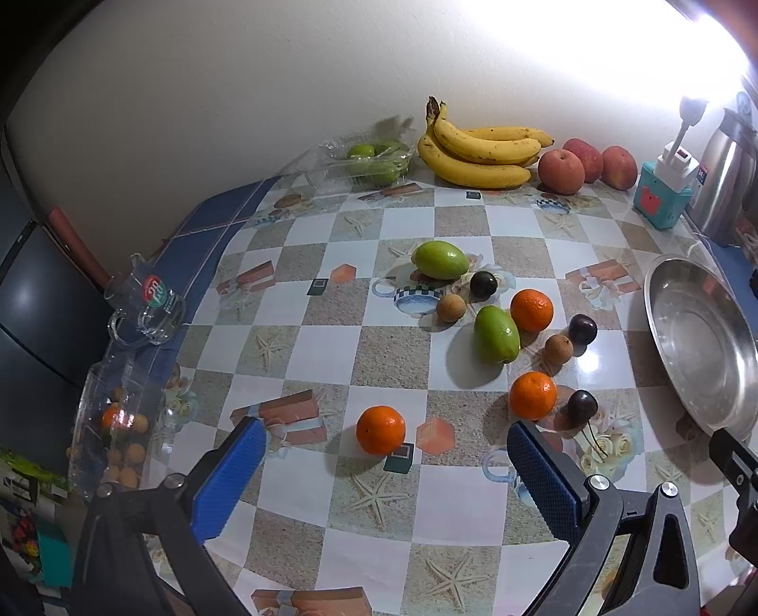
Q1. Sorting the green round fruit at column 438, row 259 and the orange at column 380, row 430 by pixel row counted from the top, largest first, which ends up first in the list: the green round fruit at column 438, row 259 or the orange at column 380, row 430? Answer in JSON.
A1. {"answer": "the orange"}

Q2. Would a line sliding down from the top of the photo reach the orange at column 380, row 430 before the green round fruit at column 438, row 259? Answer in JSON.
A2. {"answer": "no"}

